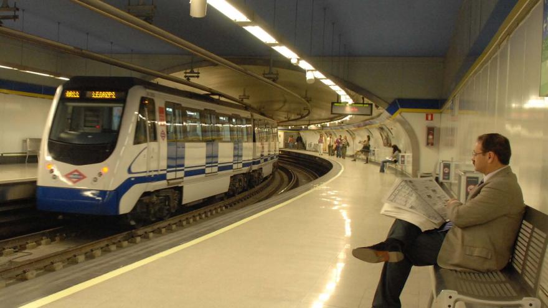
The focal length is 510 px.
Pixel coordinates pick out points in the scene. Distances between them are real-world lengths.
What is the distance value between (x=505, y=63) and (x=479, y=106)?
89.8 inches

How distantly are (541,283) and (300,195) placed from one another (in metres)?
9.66

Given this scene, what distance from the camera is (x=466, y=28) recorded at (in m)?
9.62

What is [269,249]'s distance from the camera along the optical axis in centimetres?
643

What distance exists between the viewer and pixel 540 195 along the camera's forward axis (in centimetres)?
419

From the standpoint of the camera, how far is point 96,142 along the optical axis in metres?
9.15

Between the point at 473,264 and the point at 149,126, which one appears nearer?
the point at 473,264

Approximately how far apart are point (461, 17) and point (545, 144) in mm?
7928

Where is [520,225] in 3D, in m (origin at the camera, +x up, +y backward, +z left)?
(-0.49, -3.51, -1.69)

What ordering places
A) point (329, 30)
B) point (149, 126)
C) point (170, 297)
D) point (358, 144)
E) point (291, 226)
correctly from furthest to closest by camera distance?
point (358, 144)
point (329, 30)
point (149, 126)
point (291, 226)
point (170, 297)

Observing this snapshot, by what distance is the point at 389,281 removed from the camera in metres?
3.77

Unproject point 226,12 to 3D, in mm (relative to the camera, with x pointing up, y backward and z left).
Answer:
(1973, -7148, 665)

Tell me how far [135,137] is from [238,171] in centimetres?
661

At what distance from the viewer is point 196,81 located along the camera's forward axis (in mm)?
26844

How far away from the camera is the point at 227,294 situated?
457 centimetres

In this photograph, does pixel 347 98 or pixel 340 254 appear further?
pixel 347 98

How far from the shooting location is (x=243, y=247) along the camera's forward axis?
256 inches

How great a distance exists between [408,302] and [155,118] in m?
6.72

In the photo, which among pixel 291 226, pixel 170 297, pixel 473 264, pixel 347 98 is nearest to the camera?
pixel 473 264

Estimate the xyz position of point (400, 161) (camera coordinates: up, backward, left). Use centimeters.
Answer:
(-31, -2091, -517)

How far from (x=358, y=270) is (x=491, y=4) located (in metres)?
3.43

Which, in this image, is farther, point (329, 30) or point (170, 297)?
point (329, 30)

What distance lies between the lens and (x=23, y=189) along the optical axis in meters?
11.0
